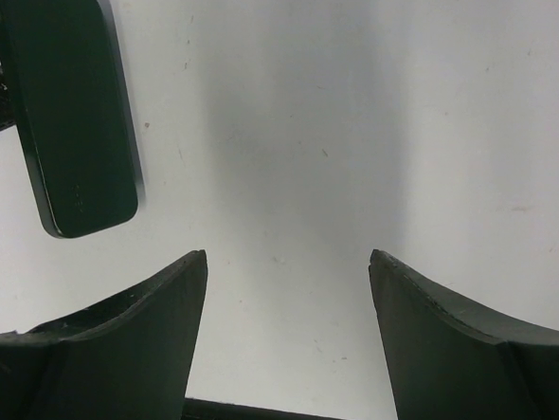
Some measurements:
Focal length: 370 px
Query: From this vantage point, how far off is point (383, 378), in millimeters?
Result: About 268 millimeters.
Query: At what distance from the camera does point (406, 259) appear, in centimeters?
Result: About 24.2 centimeters.
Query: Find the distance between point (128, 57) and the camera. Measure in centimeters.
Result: About 28.6 centimeters.
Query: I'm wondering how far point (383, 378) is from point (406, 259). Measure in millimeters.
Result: About 96 millimeters.
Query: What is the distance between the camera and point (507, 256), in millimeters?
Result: About 219 millimeters.
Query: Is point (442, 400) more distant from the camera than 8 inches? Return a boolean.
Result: False
